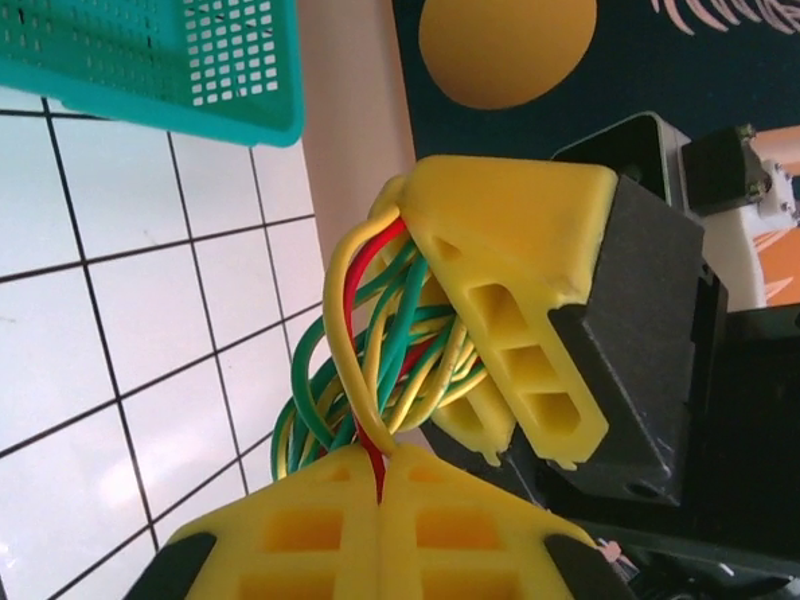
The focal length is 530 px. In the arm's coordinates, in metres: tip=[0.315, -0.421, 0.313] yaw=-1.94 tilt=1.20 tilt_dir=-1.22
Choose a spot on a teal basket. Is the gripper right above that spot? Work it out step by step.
Teal basket: at (180, 42)
Where the gripper would land: left of the picture
Error right in the picture: about 0.185 m
Error up in the picture: about 0.297 m
Picture right, in the arm's axes = (cos(yaw), sin(yaw)) = (cos(-1.94), sin(-1.94)) = (-0.361, -0.933)
Picture up, in the arm's axes = (-sin(yaw), cos(yaw)) = (0.933, -0.361)
Move = error right * picture right + error up * picture up = 0.185 * (-0.361, -0.933) + 0.297 * (0.933, -0.361) = (0.210, -0.280) m
New position = tip + move = (0.315, -0.421) + (0.210, -0.280) = (0.525, -0.701) m
Length of the move = sqrt(0.210^2 + (-0.280)^2) = 0.350 m
Lined up (within 0.02 m)? 0.350 >= 0.02, so no
